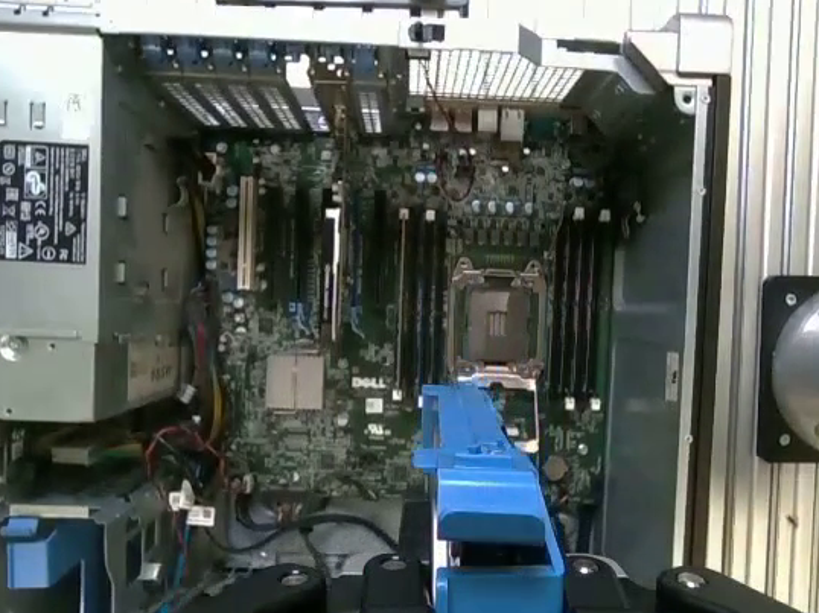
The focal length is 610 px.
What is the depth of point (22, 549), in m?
0.341
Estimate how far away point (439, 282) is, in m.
0.481
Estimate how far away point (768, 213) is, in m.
0.511
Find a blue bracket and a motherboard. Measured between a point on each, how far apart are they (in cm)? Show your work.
Blue bracket: pixel (489, 493), depth ≈ 12.1 cm
Motherboard: pixel (381, 269), depth ≈ 47.8 cm
Gap across the image ≈ 9.9 cm
Depth gap = 47.8 - 12.1 = 35.7 cm
Total distance = sqrt(gap across the image^2 + depth gap^2) = sqrt(9.9^2 + 35.7^2) = 37.0 cm
